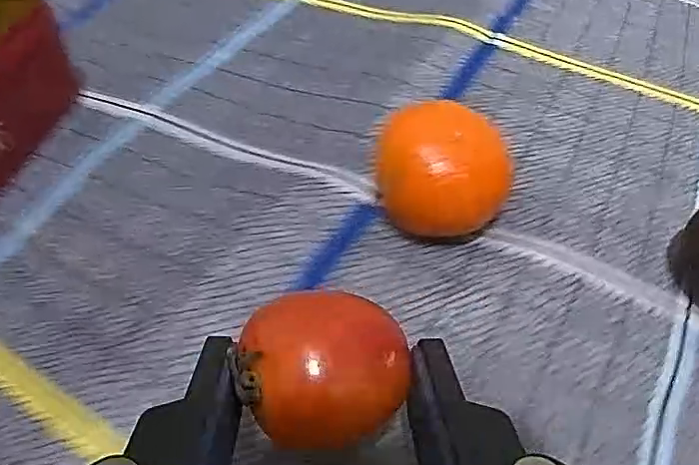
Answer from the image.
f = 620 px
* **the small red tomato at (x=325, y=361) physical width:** 3.1 cm.
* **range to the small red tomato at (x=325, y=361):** 10.5 cm.
